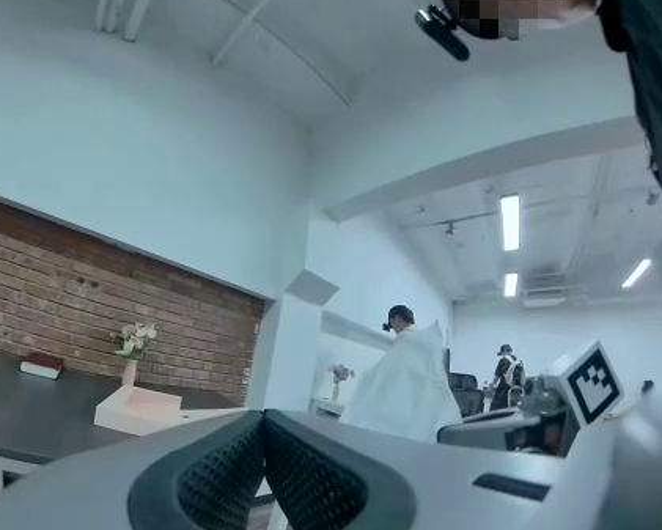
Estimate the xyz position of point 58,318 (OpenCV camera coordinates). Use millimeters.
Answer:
(-1209, 201, 605)

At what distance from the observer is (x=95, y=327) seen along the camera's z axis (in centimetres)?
73.9

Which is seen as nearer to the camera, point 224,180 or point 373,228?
point 224,180

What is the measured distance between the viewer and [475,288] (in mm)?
5577

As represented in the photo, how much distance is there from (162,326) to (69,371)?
0.533 metres

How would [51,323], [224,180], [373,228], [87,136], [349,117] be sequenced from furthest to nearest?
1. [373,228]
2. [349,117]
3. [224,180]
4. [87,136]
5. [51,323]

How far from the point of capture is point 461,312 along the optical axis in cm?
596.7

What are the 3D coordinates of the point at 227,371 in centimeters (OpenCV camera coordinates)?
(-63.3, 67.4, 128.8)

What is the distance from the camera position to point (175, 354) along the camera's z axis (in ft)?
3.434

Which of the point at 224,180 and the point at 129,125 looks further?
the point at 224,180

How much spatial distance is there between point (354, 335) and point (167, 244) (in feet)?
6.869

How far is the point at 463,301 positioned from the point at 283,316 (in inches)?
233.20

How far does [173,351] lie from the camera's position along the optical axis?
1.043m

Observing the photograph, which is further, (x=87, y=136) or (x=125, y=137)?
(x=125, y=137)

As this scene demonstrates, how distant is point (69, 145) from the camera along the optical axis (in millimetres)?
658

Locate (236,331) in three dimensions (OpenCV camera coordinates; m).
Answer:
(-0.602, 0.426, 1.407)

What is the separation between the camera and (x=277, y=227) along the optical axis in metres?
1.693

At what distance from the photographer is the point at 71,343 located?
628mm

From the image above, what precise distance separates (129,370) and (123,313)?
300 mm

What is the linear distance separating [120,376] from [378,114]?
2418 millimetres

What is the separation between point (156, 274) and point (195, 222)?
1.208ft

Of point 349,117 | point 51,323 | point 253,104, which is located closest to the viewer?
point 51,323

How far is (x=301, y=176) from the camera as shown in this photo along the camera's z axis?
2027 millimetres
